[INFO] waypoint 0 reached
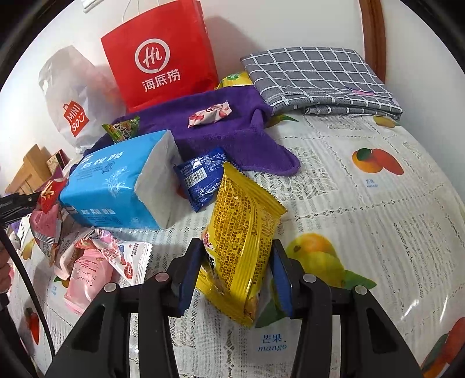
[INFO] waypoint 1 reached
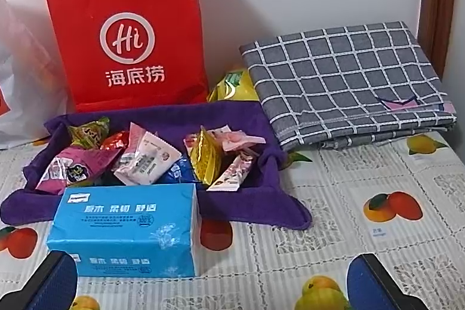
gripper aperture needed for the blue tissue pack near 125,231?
10.1 cm
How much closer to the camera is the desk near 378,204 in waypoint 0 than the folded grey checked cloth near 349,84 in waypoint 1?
45.4 cm
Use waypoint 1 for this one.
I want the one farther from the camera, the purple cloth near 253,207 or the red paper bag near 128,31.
the red paper bag
